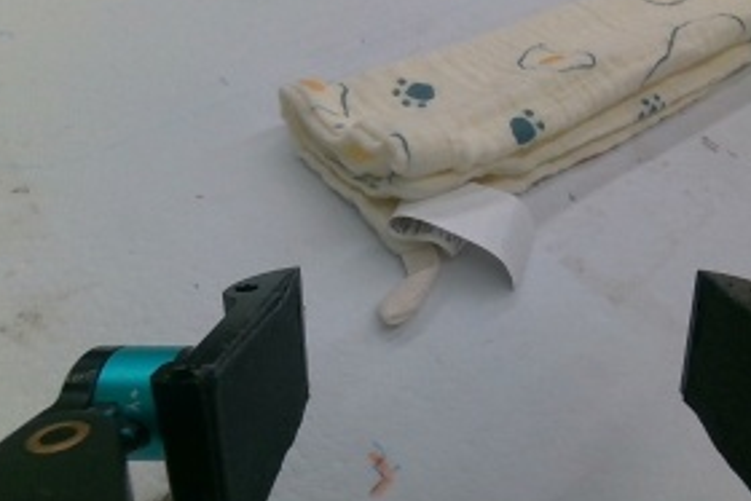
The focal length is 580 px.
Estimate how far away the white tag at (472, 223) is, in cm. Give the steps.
True size ≈ 4.0 cm
Edge pixels: (418, 201), (530, 247)
Size in pixels = √((530 − 418)² + (247 − 201)²) = 121 px
Distance = focal length × true size / size in pixels = 580 × 4.0 / 121 = 19.2 cm
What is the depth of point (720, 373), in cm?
9.2
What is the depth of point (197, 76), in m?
0.236
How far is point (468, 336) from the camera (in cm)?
17.2
